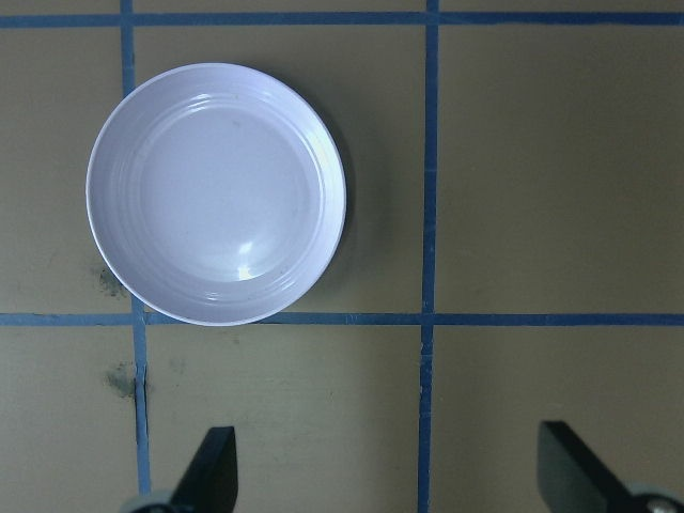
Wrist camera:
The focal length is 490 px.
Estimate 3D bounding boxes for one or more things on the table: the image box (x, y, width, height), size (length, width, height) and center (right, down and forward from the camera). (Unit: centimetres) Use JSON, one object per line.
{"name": "white plate", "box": [87, 63, 258, 262], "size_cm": [19.6, 19.3, 2.5], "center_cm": [-9.7, -4.6, 39.4]}

